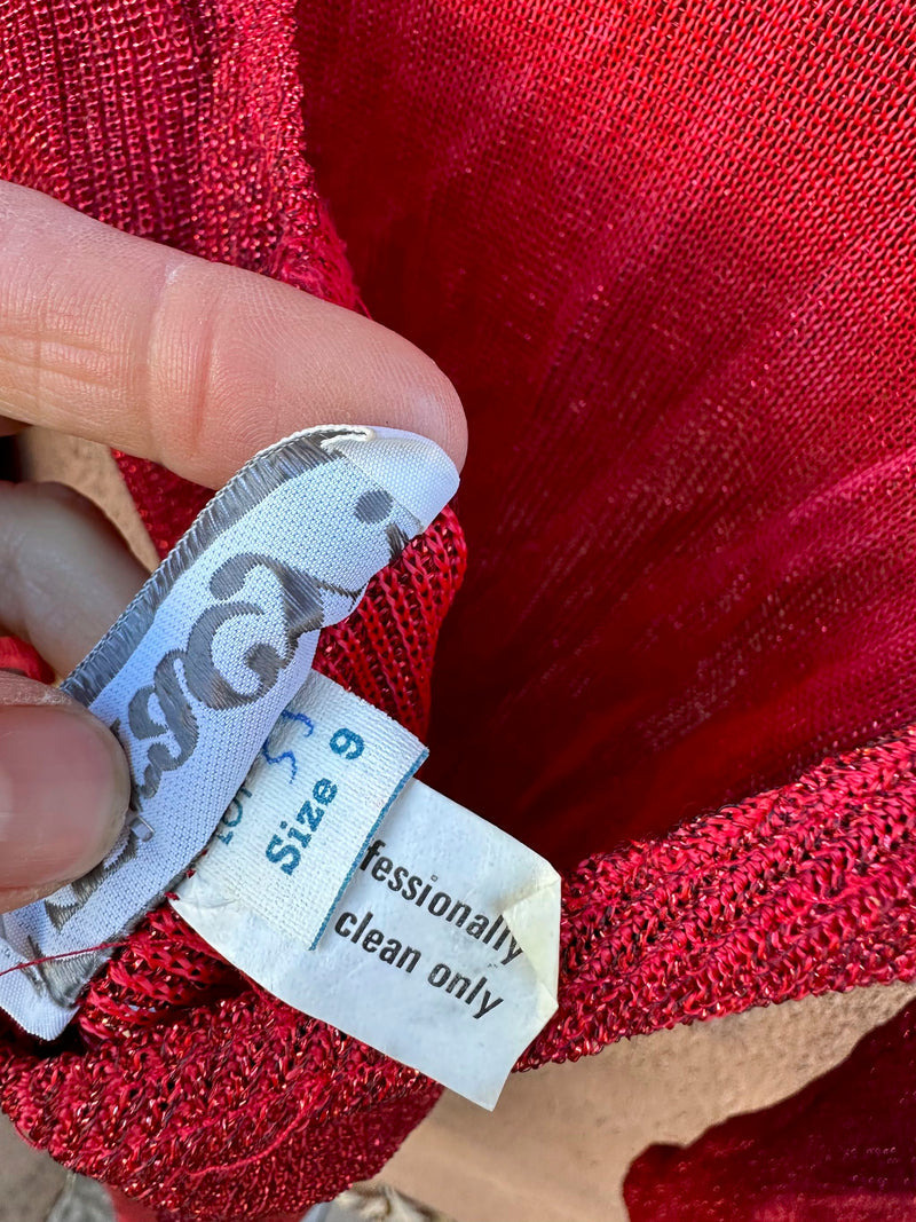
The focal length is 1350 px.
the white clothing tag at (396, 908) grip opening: 21 millimeters.
